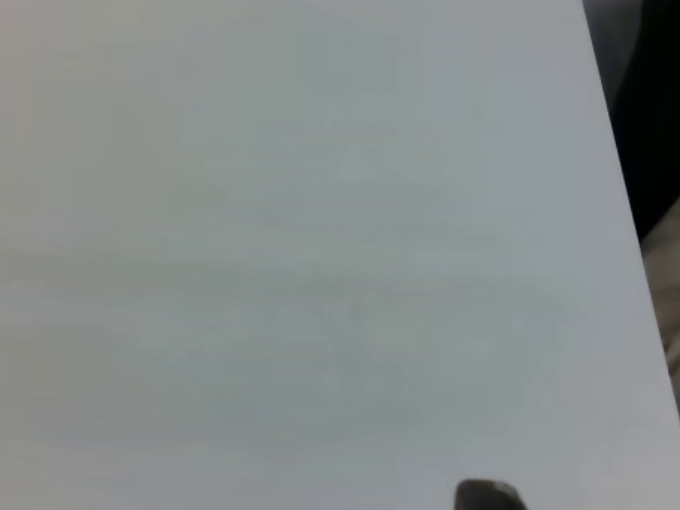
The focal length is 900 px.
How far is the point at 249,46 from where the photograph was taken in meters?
0.632

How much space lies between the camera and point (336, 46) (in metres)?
0.642

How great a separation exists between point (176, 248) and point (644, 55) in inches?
20.38

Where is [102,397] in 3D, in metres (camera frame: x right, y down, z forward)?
(-0.129, 0.077, 0.483)

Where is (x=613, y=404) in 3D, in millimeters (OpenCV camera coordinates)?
(155, 85, 524)

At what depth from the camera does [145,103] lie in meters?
0.594

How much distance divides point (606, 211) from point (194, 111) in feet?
0.899

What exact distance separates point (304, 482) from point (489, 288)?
168 mm

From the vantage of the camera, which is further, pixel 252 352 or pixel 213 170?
pixel 213 170

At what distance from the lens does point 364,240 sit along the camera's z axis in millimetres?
561

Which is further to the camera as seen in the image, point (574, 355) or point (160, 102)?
point (160, 102)

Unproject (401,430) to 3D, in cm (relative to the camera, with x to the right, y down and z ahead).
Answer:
(3.4, 9.7, 49.7)

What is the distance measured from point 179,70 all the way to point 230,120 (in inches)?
2.08

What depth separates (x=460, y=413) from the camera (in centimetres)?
50.7

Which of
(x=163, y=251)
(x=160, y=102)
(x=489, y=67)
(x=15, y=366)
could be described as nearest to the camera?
(x=15, y=366)

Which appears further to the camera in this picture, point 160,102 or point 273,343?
point 160,102

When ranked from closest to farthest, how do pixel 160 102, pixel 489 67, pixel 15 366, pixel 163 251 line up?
pixel 15 366 < pixel 163 251 < pixel 160 102 < pixel 489 67

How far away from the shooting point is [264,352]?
511 millimetres

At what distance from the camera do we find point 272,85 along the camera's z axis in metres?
0.617

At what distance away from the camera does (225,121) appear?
0.595m

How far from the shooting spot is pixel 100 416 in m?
0.477

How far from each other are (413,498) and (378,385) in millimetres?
66

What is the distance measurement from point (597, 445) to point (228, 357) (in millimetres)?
210
